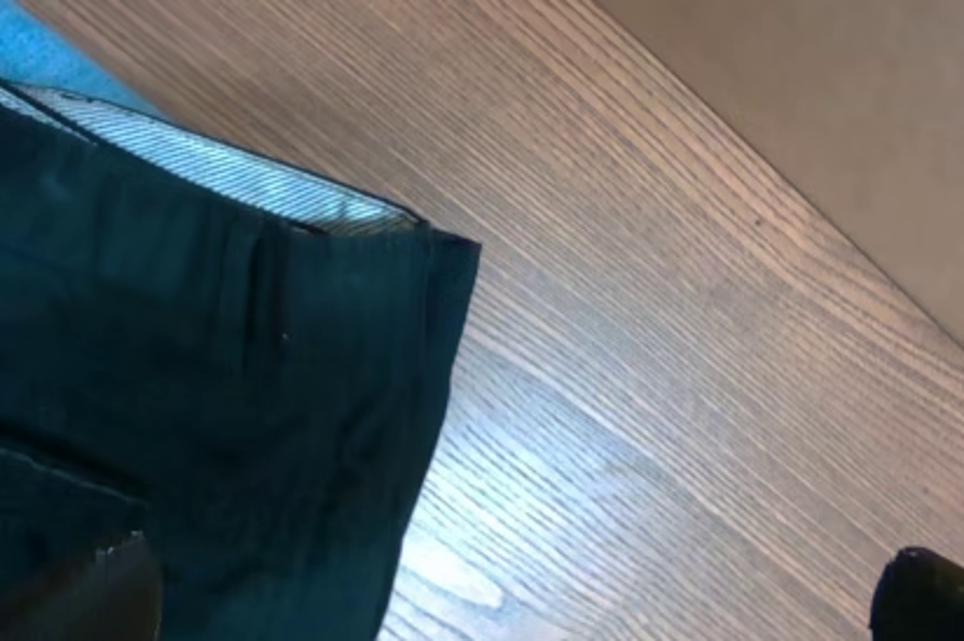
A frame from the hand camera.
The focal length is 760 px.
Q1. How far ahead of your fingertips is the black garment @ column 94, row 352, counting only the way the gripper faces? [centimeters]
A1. 13.6 cm

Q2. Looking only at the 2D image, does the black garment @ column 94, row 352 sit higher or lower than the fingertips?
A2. higher

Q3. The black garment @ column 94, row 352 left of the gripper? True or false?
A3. true

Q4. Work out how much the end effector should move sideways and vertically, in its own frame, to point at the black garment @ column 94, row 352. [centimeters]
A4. 13.4 cm to the left / 4.5 cm down

